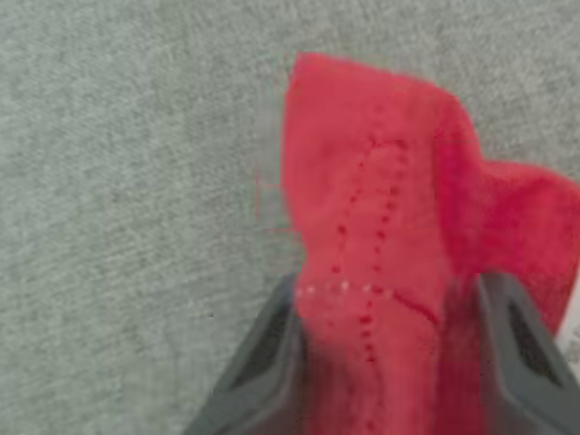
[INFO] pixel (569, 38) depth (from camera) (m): 0.11
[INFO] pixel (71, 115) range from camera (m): 0.13
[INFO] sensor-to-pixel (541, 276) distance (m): 0.10
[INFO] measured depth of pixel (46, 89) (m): 0.13
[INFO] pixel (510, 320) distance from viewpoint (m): 0.09
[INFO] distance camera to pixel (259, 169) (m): 0.11
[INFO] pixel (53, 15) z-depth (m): 0.14
